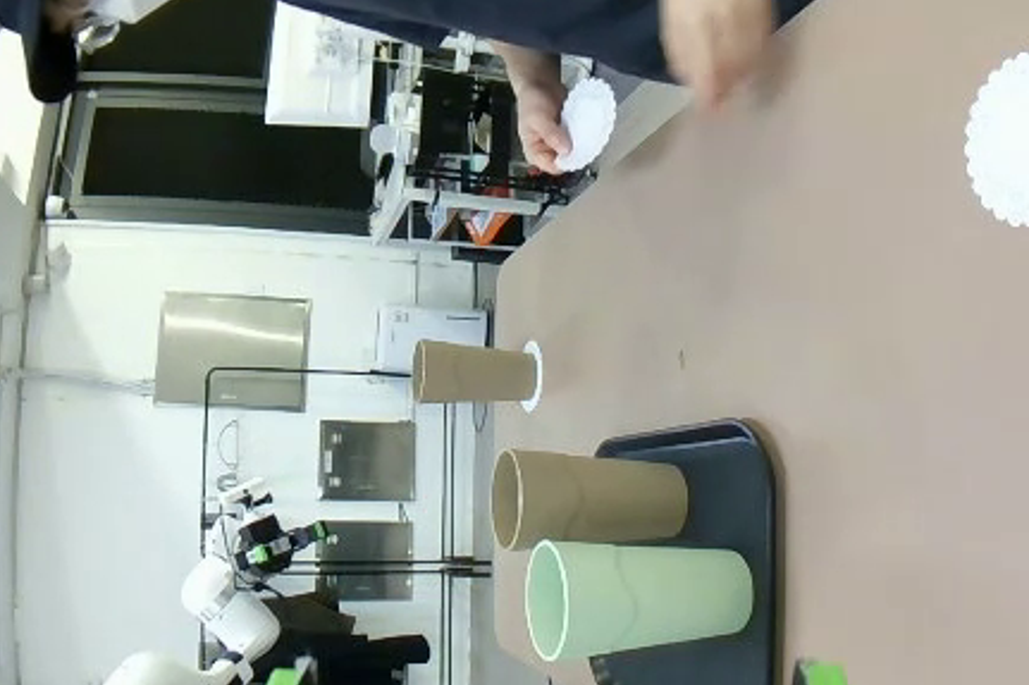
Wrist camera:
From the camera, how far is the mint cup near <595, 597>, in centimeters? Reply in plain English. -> Seen from the camera, the mint cup near <595, 597> lies at a depth of 58.1 cm.
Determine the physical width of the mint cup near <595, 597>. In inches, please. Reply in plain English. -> The real-world width of the mint cup near <595, 597> is close to 2.9 in.
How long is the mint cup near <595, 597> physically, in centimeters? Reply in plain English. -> The longest visible dimension of the mint cup near <595, 597> is 17.3 cm.
